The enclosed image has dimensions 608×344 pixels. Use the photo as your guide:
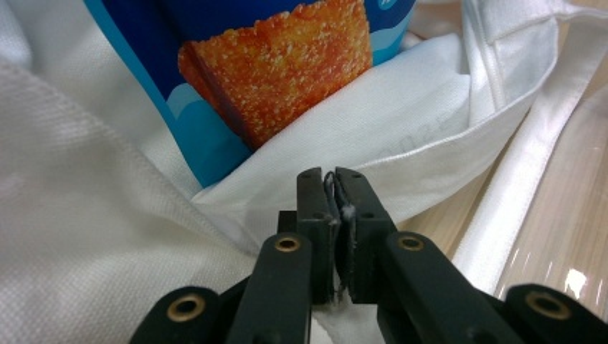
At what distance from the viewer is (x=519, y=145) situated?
0.658 feet

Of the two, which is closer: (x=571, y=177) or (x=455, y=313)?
(x=455, y=313)

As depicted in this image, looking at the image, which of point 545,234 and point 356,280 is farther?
point 545,234

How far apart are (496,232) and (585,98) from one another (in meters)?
0.14

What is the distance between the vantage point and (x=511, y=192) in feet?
0.60

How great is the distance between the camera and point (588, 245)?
6.69 inches

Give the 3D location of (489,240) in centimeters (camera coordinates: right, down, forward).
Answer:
(10.1, 3.7, 16.8)

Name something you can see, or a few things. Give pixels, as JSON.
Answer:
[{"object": "packet", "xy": [278, 79]}]

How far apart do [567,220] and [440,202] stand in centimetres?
7.2

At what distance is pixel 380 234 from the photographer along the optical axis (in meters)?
0.08

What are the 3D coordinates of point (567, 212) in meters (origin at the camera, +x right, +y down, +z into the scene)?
(0.153, 0.024, 0.179)

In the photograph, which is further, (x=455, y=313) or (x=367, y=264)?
(x=367, y=264)

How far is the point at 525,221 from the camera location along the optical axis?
6.92 inches

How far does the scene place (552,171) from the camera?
7.62 inches

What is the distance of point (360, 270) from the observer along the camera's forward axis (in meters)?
0.08

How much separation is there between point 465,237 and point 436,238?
0.02 metres

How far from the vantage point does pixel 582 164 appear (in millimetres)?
197
